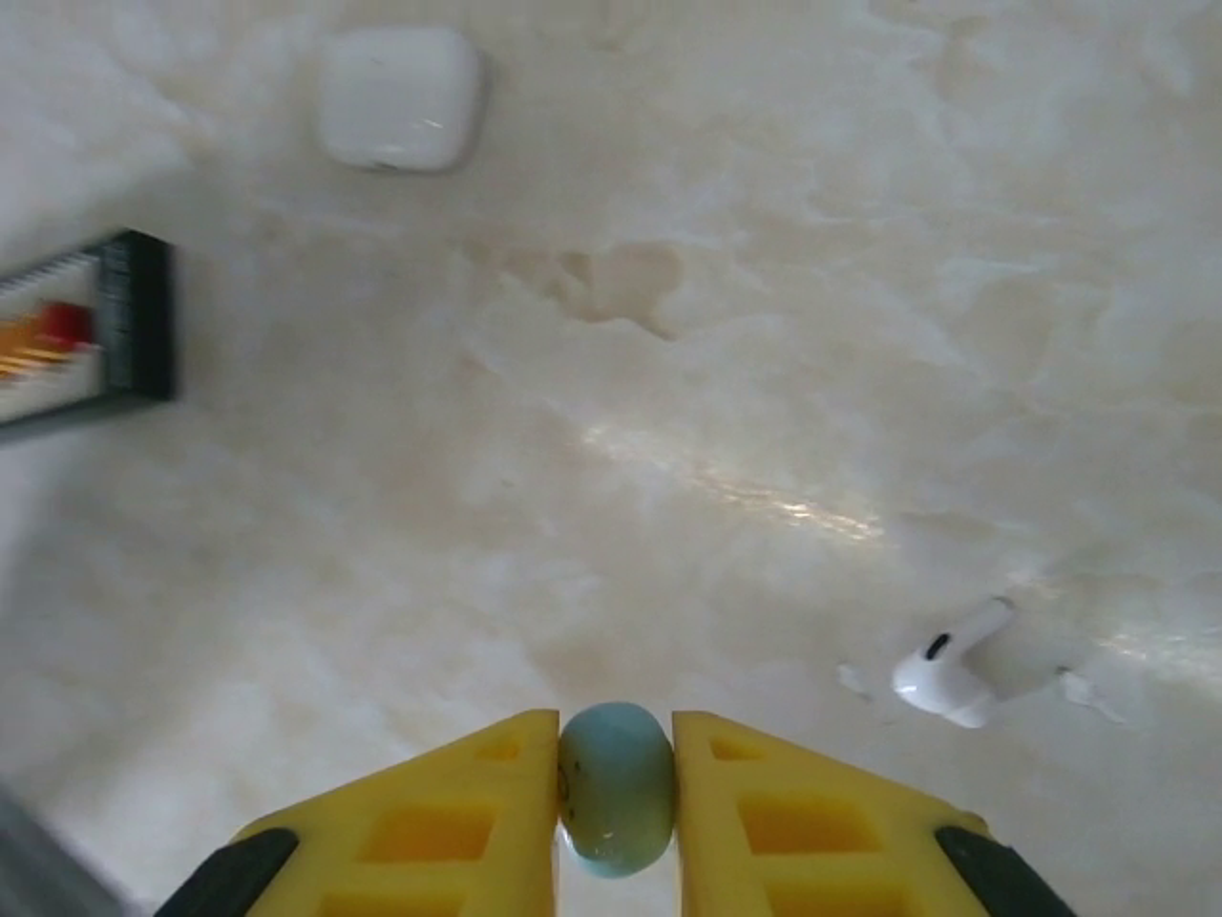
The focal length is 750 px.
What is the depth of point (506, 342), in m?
0.240
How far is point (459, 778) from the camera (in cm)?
7.3
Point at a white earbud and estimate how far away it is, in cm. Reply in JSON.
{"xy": [930, 679], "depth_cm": 17.5}
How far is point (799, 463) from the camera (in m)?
0.203
